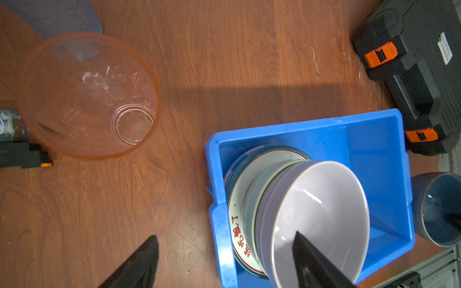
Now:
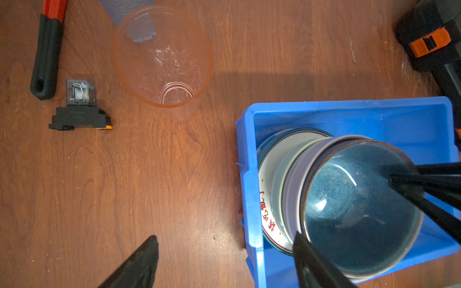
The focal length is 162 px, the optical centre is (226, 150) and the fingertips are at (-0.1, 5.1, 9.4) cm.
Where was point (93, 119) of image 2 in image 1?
[21, 158]
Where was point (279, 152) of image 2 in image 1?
[252, 173]
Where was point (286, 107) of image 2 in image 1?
[252, 132]
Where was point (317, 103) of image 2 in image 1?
[284, 125]
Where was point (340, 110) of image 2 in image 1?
[307, 130]
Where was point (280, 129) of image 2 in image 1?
[252, 146]
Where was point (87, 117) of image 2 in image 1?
[13, 157]
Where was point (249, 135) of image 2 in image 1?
[214, 167]
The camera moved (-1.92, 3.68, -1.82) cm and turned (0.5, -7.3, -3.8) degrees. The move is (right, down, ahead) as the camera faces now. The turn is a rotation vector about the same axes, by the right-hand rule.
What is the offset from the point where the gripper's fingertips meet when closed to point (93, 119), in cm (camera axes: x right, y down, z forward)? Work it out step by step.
Same point in image 1: (21, 158)
Lens distortion: small, but non-square pixels can throw off triangulation
Estimated depth ≈ 23.3 cm
Right of the camera ≈ -19.2 cm
Down from the camera ≈ -4.2 cm
Offset = (right, down, depth) - fingertips = (-19.2, -4.2, 23.3) - (-0.1, 5.1, 9.4) = (-19.1, -9.3, 13.9) cm
Is that point where the fingertips would close? no
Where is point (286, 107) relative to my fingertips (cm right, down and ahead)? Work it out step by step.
Same point in image 1: (252, 132)
Lens distortion: small
Corrected for the turn = (252, 132) rotated by (-0.5, 7.3, 3.8) degrees = (275, 135)
Parallax in y = 135 - 107 = 28 px
Pixels from centre = 135 - 150 = -15 px
Depth = (focal length · move down - pixels from centre · move ahead) / parallax = (162 · 3.68 - (-15) · (-1.82)) / 28 = (596.16 - 27.3) / 28 = 568.86 / 28 = 20.3 cm
Right of the camera ≈ 7.5 cm
Down from the camera ≈ -5.0 cm
Offset = (right, down, depth) - fingertips = (7.5, -5.0, 20.3) - (-0.1, 5.1, 9.4) = (7.6, -10.1, 10.9) cm
Is that point where the fingertips would close? no
